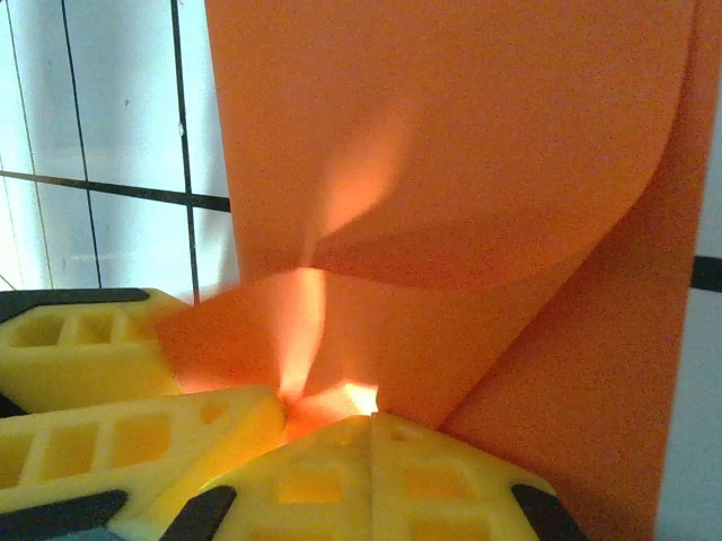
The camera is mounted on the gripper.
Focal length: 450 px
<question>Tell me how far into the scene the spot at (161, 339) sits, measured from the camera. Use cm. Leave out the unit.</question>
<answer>11.0</answer>
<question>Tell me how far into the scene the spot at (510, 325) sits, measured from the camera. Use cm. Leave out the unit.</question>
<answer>6.8</answer>
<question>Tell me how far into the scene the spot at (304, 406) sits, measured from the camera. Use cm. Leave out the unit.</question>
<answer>10.7</answer>
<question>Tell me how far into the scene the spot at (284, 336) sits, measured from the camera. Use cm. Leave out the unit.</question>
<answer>10.7</answer>
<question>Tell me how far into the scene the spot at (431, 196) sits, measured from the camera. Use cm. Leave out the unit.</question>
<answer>7.5</answer>
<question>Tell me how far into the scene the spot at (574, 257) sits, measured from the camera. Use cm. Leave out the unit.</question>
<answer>6.1</answer>
